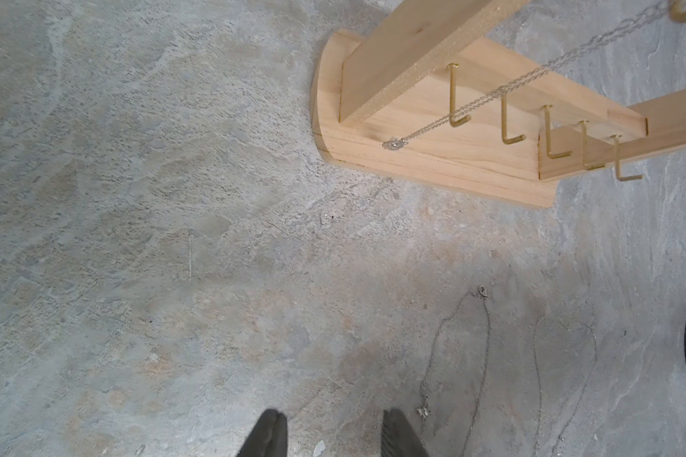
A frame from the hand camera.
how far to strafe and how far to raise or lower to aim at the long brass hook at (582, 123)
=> 16.4 centimeters to the right, 3.3 centimeters up
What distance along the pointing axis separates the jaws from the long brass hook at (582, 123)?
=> 17.5 centimeters
